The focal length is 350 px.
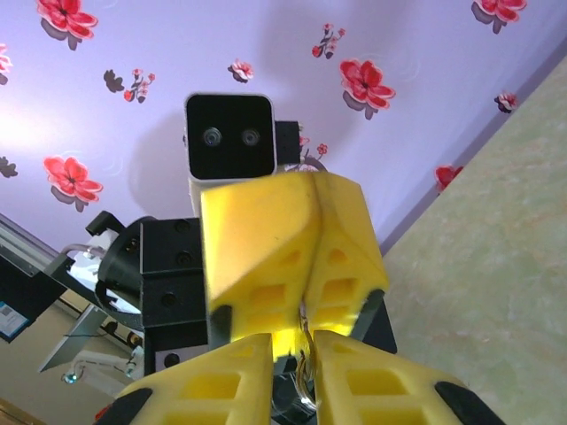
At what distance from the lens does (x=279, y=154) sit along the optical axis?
0.561 feet

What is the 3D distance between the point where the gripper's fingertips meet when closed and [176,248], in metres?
0.072

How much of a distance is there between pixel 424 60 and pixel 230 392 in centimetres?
70.6

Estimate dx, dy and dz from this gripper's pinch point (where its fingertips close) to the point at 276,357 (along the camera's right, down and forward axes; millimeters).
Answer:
(-5, 8, 14)

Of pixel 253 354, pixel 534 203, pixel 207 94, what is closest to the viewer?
pixel 253 354

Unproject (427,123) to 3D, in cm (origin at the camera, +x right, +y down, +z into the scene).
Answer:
(27.3, -17.3, 66.3)

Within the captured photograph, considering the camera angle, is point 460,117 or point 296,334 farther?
point 460,117

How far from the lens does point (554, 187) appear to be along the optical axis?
40.1 cm

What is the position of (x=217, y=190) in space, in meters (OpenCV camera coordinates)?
(-0.018, -0.006, 0.091)

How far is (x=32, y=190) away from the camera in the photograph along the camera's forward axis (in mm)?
670

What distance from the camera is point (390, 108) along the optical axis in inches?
25.83

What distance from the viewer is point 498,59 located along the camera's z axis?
64.0 centimetres

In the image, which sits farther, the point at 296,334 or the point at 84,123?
the point at 84,123

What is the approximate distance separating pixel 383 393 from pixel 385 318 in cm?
7.5

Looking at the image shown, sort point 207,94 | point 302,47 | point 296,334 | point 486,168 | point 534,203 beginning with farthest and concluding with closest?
point 302,47 > point 486,168 > point 534,203 > point 207,94 > point 296,334

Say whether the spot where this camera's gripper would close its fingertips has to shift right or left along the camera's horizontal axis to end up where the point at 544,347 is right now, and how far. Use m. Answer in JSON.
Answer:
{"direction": "right", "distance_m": 0.220}

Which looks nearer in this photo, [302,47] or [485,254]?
[485,254]

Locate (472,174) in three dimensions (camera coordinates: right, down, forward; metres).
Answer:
(0.307, -0.063, 0.564)

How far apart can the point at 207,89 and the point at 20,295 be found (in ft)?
1.972

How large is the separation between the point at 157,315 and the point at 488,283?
0.380 m

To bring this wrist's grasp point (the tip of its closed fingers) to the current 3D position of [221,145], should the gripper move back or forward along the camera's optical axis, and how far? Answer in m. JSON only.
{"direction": "forward", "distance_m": 0.070}

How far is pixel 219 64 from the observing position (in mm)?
631

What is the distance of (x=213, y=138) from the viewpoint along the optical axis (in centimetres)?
16.2

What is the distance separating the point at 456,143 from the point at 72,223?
77.8 centimetres

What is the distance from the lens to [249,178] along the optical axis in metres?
0.166

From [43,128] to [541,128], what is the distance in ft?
2.762

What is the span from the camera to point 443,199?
1.938ft
